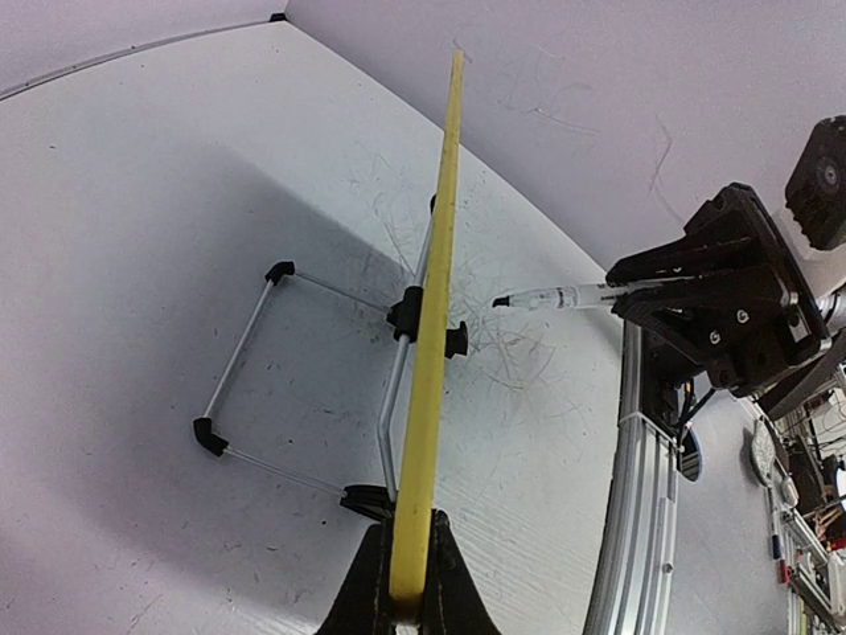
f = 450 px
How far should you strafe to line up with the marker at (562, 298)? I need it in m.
Right 0.063 m.
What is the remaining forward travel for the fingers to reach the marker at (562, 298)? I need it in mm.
105 mm.
